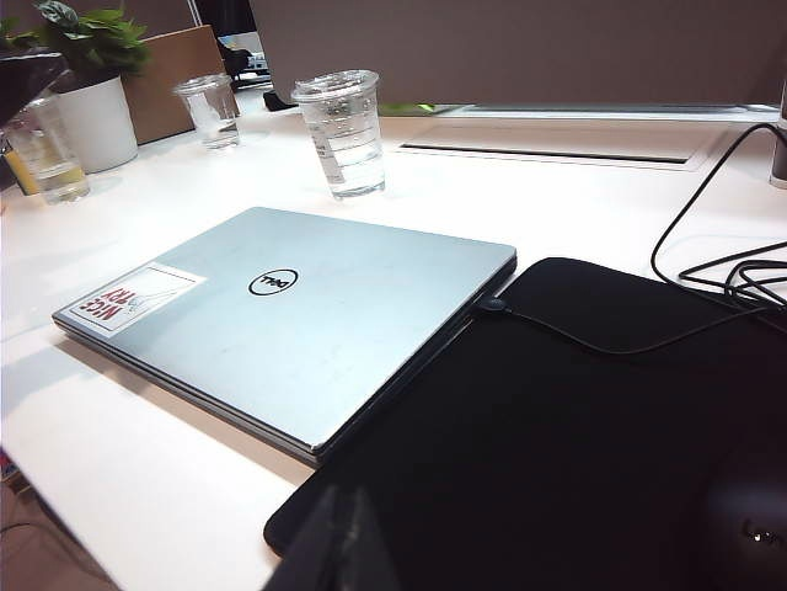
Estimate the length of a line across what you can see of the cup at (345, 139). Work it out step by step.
Actual size ≈ 13.5 cm
Endpoints: (332, 73), (356, 195)
Size in pixels = √((356 − 332)² + (195 − 73)²) = 124 px
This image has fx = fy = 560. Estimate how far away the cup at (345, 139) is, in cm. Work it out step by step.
Depth = focal length × actual size / size in pixels = 560 × 13.5 / 124 = 61.0 cm
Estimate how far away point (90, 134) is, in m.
0.905
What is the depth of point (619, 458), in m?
0.260
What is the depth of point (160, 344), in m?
0.398
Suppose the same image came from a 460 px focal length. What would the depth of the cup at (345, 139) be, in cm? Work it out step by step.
Depth = focal length × actual size / size in pixels = 460 × 13.5 / 124 = 50.1 cm
